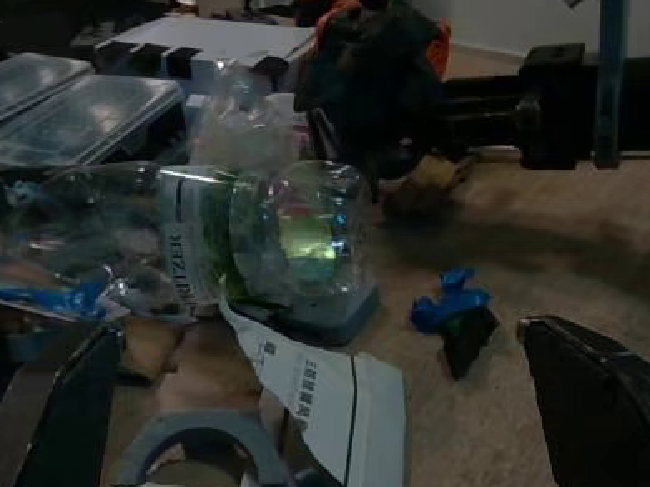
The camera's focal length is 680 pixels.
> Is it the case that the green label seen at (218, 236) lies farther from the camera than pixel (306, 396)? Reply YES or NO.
YES
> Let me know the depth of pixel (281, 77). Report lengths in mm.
Close to 517 millimetres.
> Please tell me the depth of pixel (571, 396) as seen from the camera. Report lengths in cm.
I'd say 9.4 centimetres.
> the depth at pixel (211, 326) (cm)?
It's 33.7 centimetres away.
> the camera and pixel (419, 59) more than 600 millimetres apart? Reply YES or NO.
NO
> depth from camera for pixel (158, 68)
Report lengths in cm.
Maybe 54.8 centimetres.
